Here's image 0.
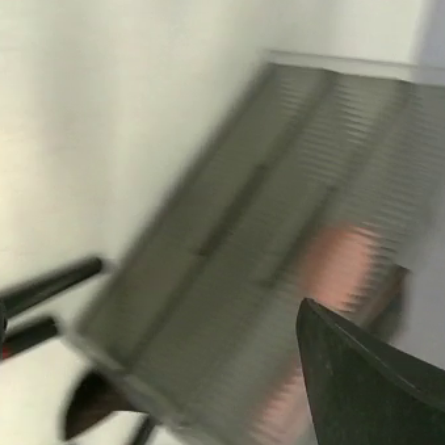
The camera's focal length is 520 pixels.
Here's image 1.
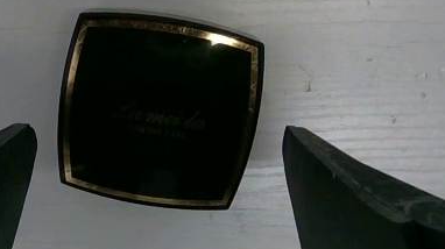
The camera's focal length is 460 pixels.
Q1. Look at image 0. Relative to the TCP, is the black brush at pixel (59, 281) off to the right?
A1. no

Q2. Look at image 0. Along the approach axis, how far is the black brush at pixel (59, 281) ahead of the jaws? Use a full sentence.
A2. Measured along the approach axis, the fingertips are short of the black brush at pixel (59, 281) by 9.2 centimetres.

